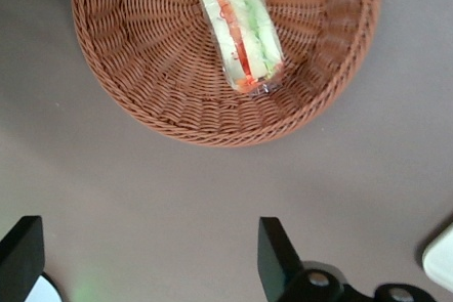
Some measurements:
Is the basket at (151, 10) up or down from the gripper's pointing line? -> Up.
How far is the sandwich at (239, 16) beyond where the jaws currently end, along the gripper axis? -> Around 19.4 centimetres.
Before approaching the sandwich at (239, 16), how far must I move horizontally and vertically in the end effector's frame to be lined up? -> Right 6.1 centimetres / up 9.1 centimetres.
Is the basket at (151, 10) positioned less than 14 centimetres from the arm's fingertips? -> No.
